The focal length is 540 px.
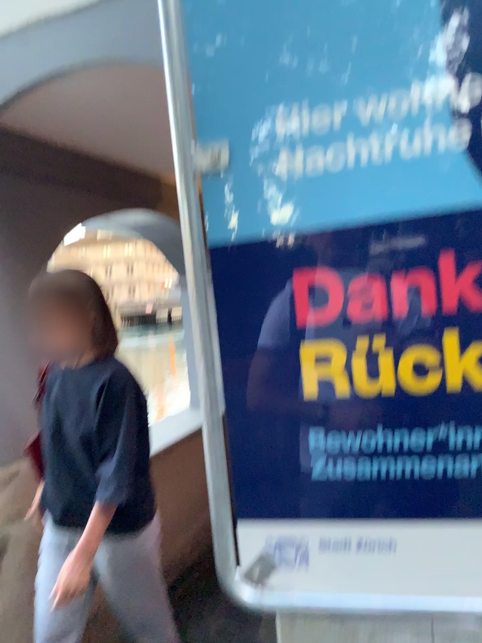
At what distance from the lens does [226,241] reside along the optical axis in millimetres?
728

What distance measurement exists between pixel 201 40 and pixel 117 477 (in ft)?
3.76

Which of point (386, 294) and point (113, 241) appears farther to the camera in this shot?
point (113, 241)

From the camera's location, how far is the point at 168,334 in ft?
12.4

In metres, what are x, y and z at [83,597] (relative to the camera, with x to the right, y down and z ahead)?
(-0.48, 0.87, 1.64)

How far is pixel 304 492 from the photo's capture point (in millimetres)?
725

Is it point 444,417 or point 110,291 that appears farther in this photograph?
point 110,291

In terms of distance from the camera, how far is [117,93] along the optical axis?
65.3 inches

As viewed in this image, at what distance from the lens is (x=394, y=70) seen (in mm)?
656

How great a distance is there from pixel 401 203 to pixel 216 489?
0.46 meters

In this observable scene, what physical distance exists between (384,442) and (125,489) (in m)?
0.95

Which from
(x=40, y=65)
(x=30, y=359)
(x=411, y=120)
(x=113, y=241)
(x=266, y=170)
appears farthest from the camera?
(x=113, y=241)

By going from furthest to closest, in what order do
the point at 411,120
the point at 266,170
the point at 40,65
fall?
the point at 40,65, the point at 266,170, the point at 411,120

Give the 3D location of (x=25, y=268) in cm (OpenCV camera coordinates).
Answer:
(-88, -19, 219)

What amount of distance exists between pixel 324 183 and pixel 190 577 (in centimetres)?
295

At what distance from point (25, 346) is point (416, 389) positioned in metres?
1.82

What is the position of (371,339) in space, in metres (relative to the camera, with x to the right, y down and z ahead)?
(0.17, 0.03, 0.69)

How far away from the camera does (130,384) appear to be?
5.31 feet

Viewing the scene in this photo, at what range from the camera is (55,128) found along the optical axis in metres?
1.93

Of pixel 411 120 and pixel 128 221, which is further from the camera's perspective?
pixel 128 221

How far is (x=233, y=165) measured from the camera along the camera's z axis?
73 cm

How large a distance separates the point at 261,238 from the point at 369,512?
39 centimetres

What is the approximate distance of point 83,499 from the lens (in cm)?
159
